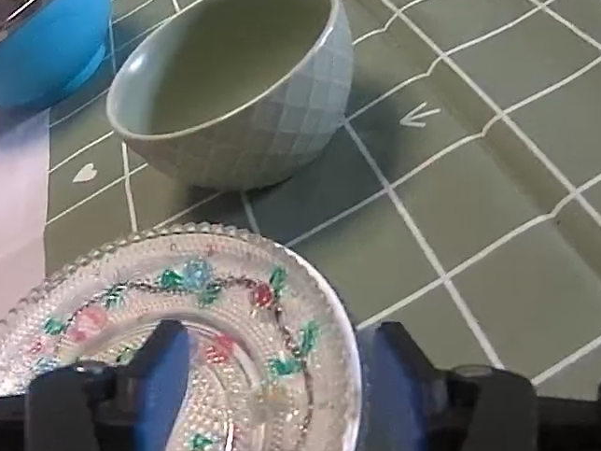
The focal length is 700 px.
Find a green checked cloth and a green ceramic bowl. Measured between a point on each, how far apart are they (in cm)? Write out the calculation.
Green checked cloth: at (543, 184), depth ≈ 21.7 cm
Green ceramic bowl: at (273, 36), depth ≈ 29.9 cm
Offset in the image plane ≈ 10.8 cm
Depth offset = 29.9 − 21.7 = 8.2 cm
Total distance = √(offset in the image plane² + depth offset²) = √(10.8² + 8.2²) = 13.6 cm
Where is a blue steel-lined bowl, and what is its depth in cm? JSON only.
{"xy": [24, 40], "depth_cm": 37.7}
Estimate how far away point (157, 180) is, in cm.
31.7
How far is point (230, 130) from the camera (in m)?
0.230
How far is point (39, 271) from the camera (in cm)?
31.0
